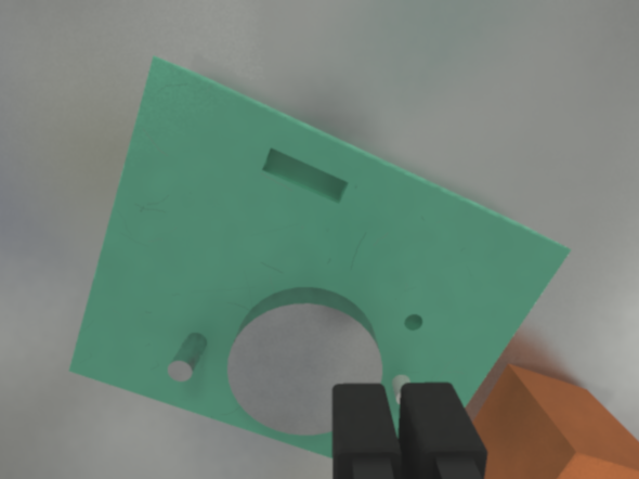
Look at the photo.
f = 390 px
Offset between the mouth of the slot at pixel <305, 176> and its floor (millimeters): 6 mm
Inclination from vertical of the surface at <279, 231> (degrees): 90 deg
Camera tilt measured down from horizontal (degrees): 74 deg
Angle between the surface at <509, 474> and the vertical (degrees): 0 deg
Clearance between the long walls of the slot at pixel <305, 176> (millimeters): 7 mm
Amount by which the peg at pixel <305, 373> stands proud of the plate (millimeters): 12 mm
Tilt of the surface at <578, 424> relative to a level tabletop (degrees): 90 deg
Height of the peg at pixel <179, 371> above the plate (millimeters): 17 mm
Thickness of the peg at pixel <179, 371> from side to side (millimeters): 7 mm
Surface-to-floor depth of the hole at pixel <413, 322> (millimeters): 4 mm
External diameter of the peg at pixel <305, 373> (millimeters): 49 mm
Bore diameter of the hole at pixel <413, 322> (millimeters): 6 mm
